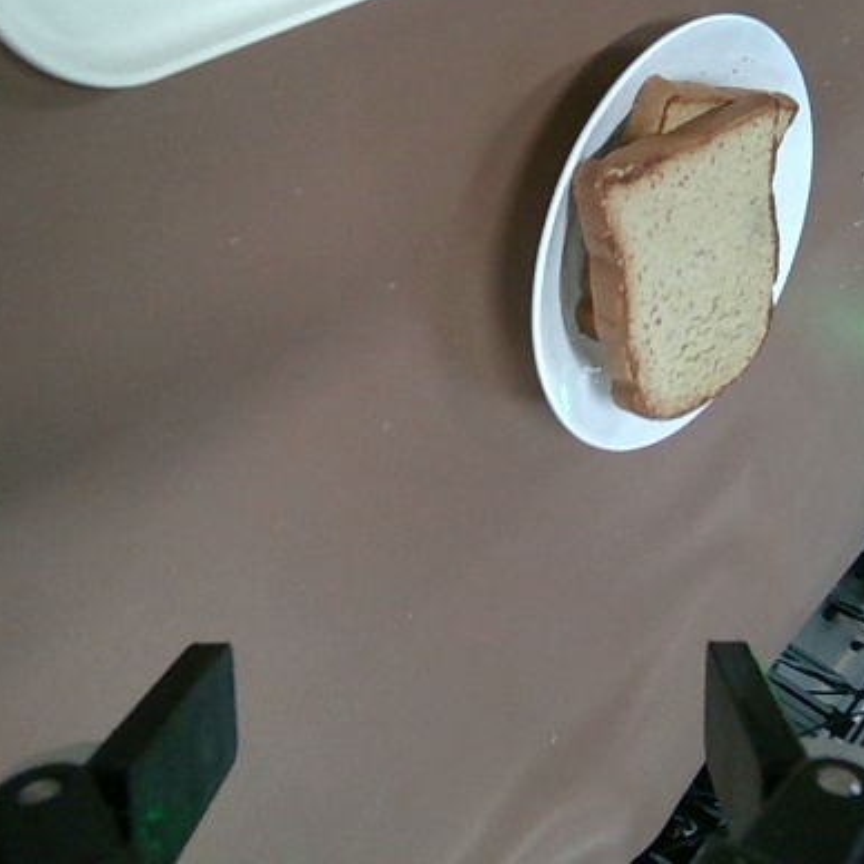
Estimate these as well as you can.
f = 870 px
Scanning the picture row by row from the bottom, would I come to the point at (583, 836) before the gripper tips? Yes.
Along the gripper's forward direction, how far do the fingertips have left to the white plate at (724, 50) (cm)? Moving straight along its axis, the tool tip reaches the level of the white plate at (724, 50) after 26 cm.
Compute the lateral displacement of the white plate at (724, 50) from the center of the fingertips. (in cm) The left/right gap between the gripper fingers and the white plate at (724, 50) measures 10 cm to the right.
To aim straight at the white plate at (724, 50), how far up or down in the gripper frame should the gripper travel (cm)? For the arm to point straight at the white plate at (724, 50), its up/down shift in the gripper's own frame is 18 cm up.
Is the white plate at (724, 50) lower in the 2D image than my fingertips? No.
